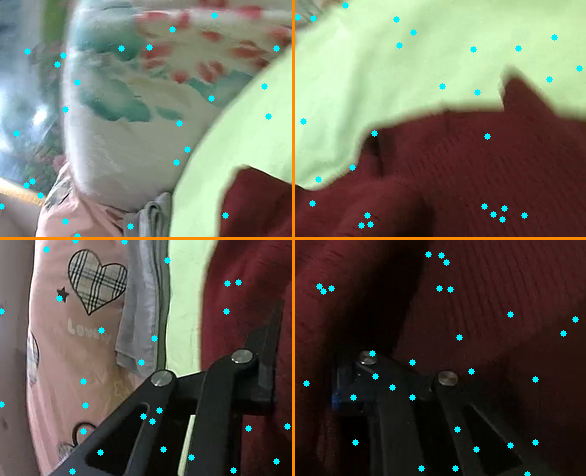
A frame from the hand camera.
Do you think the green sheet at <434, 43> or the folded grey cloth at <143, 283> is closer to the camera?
the green sheet
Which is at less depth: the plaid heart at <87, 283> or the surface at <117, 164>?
the surface at <117, 164>
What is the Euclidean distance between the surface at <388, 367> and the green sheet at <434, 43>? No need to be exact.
193 millimetres
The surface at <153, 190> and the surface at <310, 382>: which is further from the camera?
the surface at <153, 190>
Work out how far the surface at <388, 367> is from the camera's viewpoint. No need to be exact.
71 millimetres
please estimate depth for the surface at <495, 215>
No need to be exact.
86 millimetres
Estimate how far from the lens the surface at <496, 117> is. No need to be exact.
93 millimetres
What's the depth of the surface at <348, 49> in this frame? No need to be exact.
197 millimetres
